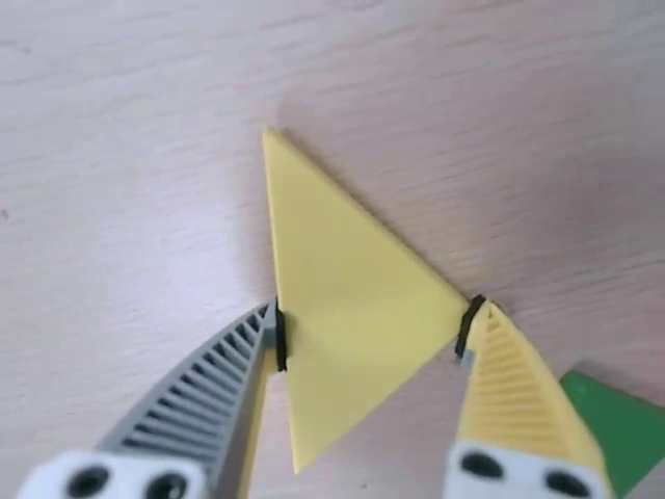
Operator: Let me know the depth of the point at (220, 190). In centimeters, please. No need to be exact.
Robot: Looks like 11 cm.
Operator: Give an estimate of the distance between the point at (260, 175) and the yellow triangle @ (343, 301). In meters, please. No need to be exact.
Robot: Somewhere around 0.04 m.
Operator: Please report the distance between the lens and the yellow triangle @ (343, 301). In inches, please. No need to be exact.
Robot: Looks like 5 in.
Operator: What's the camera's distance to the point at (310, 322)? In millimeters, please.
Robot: I'd estimate 123 mm.
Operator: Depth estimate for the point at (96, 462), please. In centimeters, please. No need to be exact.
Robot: It's roughly 7 cm from the lens.
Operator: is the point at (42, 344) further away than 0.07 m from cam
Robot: Yes.
